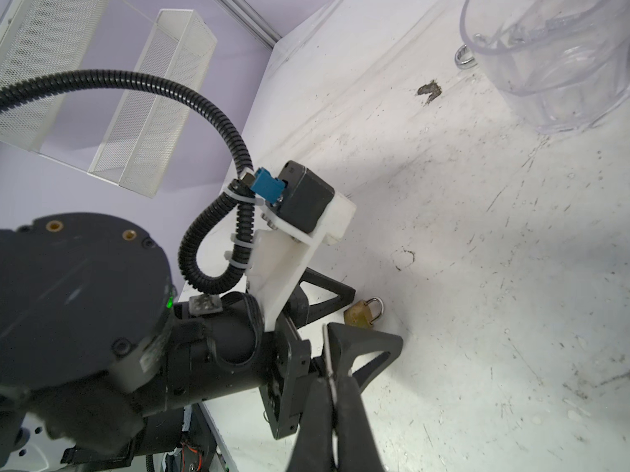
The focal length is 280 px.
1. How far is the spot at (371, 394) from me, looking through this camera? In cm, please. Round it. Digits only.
23
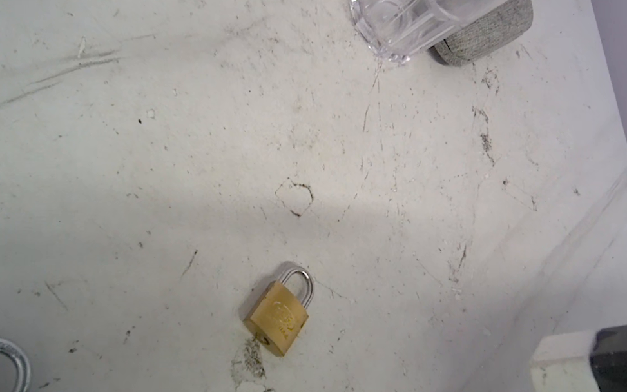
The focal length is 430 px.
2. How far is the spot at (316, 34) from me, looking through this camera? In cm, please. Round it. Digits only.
29
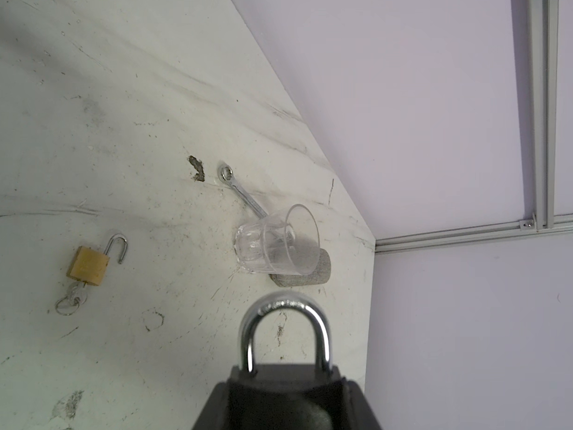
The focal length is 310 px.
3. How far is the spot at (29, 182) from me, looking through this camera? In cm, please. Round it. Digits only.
24
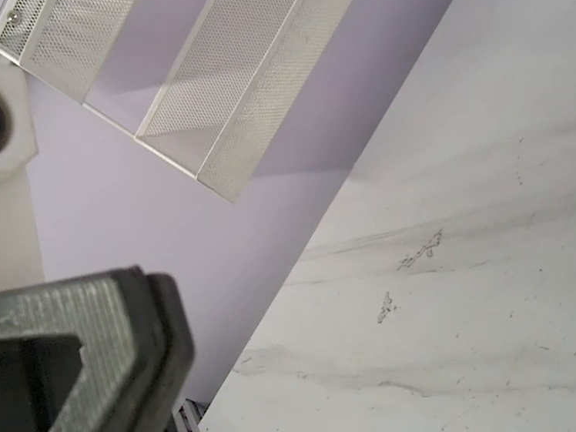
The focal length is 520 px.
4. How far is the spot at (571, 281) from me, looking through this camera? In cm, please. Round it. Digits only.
37
